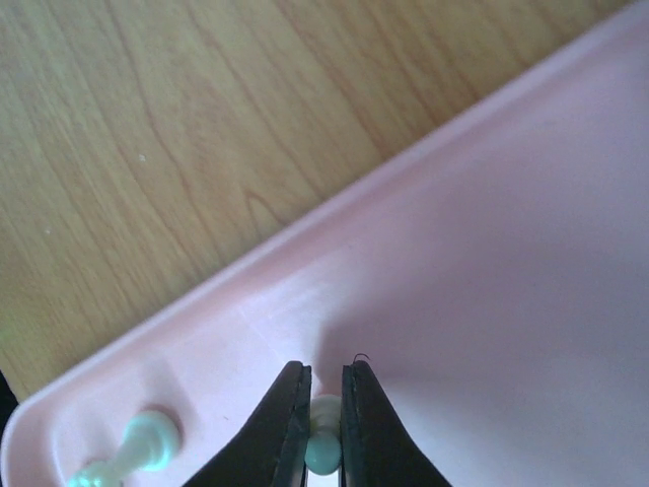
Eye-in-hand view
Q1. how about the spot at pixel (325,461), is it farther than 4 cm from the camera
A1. yes

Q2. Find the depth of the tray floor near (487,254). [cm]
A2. approx. 9.0 cm

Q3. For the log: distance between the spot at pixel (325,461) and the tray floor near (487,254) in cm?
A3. approx. 5.6 cm

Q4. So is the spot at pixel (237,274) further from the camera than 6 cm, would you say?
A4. yes

